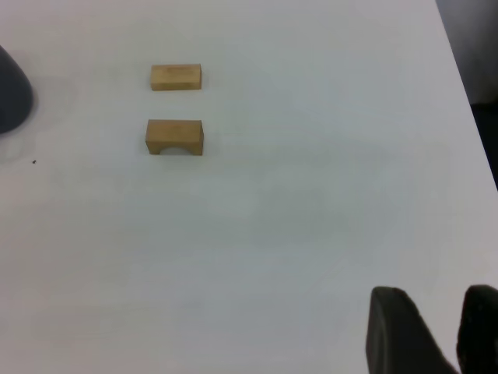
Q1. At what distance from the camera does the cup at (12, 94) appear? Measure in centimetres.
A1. It's about 54.2 cm away.

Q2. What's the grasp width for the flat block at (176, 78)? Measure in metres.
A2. Probably around 0.032 m.

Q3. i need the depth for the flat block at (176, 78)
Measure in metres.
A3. 0.589 m or so.

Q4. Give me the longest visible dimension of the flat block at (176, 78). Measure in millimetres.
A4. Somewhere around 63 mm.

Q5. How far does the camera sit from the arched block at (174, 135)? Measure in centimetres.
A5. It's roughly 52.9 cm from the lens.

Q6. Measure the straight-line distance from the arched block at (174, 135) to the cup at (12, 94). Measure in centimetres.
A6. I get 19.2 cm.

